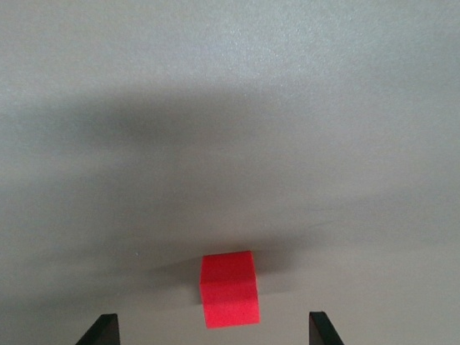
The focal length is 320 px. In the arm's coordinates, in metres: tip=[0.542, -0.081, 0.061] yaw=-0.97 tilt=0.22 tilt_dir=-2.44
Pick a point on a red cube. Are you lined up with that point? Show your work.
Red cube: pixel (229, 292)
Going straight down, the gripper lands at: (216, 277)
Offset right in the picture ≈ 0.008 m
Offset up in the picture ≈ -0.008 m
Picture right, in the arm's axes = (cos(yaw), sin(yaw)) = (cos(-0.97), sin(-0.97)) = (0.565, -0.825)
Picture up, in the arm's axes = (-sin(yaw), cos(yaw)) = (0.825, 0.565)
Move = offset right · picture right + offset up · picture up = 0.008 · (0.565, -0.825) + (-0.008) · (0.825, 0.565) = (-0.002, -0.011) m
Target = tip + move = (0.542, -0.081) + (-0.002, -0.011) = (0.540, -0.092) m
Length of the move = √((-0.002)² + (-0.011)²) = 0.011 m
Lined up (within 0.02 m)? 0.011 < 0.02, so yes
